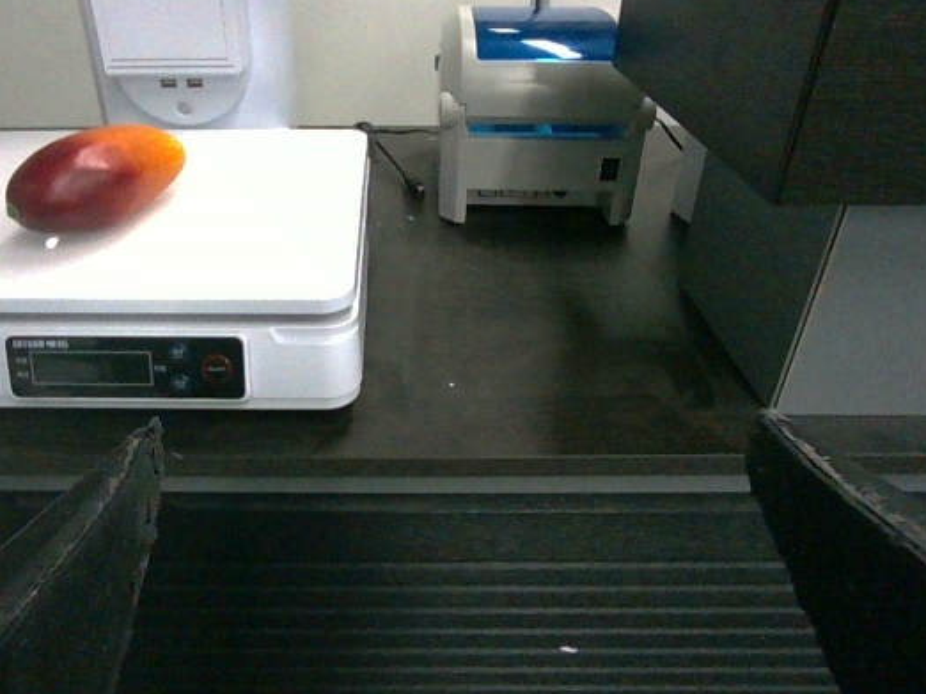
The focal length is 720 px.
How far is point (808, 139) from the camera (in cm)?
29.3
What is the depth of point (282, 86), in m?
0.70
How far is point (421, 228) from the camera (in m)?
0.66
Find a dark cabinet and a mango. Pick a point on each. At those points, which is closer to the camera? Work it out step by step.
Dark cabinet: pixel (758, 22), depth ≈ 32.1 cm
Mango: pixel (94, 176), depth ≈ 42.0 cm
Compare the depths: 32.1 < 42.0
Closer to the camera: dark cabinet
